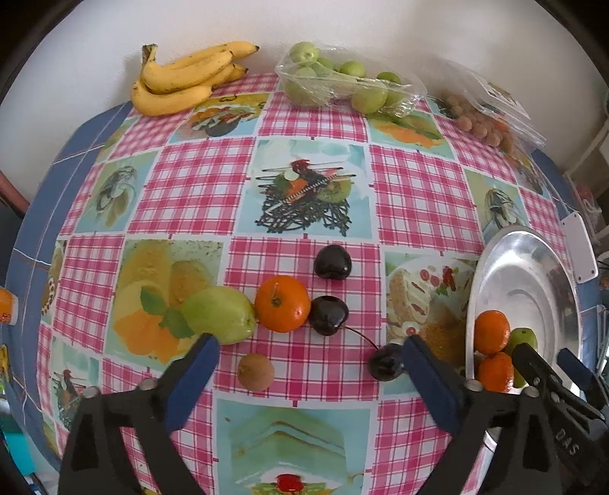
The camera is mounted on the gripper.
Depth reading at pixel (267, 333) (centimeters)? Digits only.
16.0
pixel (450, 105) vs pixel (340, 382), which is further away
pixel (450, 105)
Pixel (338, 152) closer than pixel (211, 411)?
no
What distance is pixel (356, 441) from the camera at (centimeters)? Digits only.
13.3
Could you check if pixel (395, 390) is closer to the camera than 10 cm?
no
